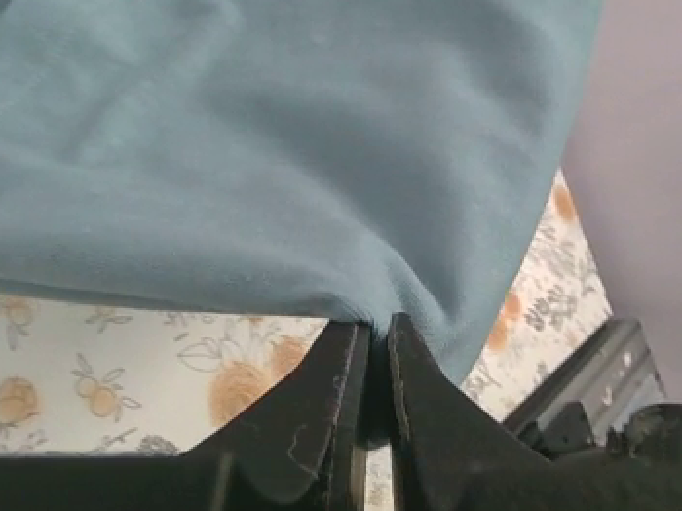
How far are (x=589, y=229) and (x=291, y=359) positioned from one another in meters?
0.477

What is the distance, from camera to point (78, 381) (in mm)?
333

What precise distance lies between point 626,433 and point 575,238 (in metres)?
0.270

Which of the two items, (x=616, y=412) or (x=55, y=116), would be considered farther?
(x=616, y=412)

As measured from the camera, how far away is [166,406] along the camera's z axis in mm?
362

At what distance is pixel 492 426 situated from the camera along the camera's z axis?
0.087 metres

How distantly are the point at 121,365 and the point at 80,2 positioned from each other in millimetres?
157

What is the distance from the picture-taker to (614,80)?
2.423 ft

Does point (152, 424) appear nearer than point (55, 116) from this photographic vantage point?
No

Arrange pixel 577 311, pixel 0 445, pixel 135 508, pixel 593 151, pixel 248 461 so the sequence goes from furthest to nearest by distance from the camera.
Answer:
pixel 593 151 → pixel 577 311 → pixel 0 445 → pixel 248 461 → pixel 135 508

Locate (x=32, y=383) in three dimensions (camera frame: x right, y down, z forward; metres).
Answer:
(-0.125, 0.052, 0.318)

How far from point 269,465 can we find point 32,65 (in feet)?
0.788

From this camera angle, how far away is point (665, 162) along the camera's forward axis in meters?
0.734

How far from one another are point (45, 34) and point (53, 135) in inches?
1.76

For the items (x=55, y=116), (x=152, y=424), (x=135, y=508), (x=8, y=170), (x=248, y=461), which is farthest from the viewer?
(x=152, y=424)

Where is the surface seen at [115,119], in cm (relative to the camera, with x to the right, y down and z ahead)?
(-7.6, -4.6, 26.1)

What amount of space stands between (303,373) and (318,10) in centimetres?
17.8

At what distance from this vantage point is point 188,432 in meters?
0.367

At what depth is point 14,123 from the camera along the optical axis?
0.856ft

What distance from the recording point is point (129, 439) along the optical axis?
1.127 feet

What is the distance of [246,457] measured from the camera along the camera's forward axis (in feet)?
0.255

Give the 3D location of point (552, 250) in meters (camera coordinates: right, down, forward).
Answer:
(0.198, -0.005, 0.705)
